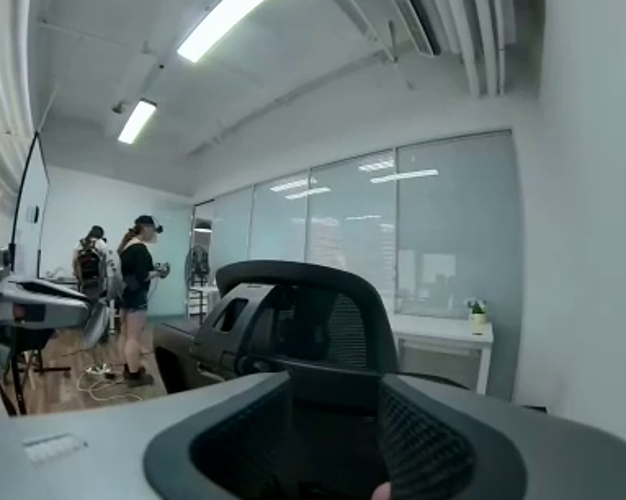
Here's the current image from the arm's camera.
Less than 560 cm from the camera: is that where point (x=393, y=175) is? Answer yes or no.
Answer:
yes
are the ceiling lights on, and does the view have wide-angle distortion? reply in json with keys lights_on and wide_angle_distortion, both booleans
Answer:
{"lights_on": true, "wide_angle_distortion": true}
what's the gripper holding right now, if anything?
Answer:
nothing that i can see
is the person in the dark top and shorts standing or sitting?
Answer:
standing up
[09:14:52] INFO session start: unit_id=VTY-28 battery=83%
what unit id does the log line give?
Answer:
the unit id in the log is VTY-28.
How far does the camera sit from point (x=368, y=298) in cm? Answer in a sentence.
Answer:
It's 32 cm away.
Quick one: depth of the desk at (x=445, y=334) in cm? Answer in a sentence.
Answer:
Its depth is about 137 cm.
